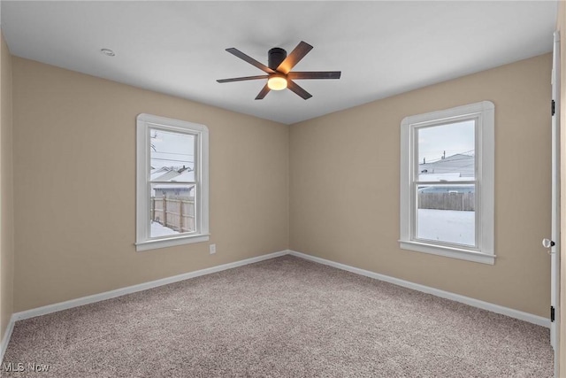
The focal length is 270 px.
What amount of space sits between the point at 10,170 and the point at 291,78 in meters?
2.74

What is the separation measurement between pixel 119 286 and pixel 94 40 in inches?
104

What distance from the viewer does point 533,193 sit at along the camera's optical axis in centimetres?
259

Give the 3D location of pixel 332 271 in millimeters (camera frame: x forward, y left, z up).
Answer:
(4188, -782, -1287)

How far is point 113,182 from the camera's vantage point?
3.20m

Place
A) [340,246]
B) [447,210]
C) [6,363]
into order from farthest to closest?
[340,246], [447,210], [6,363]

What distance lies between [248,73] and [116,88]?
5.36ft

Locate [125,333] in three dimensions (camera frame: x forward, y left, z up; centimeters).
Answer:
(240, 141, -129)

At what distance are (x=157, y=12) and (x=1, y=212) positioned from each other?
1988 millimetres

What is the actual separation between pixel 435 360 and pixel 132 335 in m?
2.52

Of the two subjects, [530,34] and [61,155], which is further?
[61,155]

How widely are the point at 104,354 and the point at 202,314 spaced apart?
87 centimetres

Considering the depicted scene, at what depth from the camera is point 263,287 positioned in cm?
352

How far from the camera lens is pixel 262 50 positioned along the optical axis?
2.51 metres

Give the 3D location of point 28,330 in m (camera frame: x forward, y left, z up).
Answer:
(2.42, 2.29, -1.28)

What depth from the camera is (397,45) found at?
2.42 m

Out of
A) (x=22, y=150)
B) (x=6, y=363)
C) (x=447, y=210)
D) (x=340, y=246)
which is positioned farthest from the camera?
(x=340, y=246)

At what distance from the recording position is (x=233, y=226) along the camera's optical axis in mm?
4410

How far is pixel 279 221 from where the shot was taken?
5.13 metres

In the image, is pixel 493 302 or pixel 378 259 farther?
pixel 378 259

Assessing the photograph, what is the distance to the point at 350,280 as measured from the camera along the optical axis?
12.4ft

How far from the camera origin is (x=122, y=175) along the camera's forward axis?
3.27 meters

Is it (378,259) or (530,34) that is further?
(378,259)
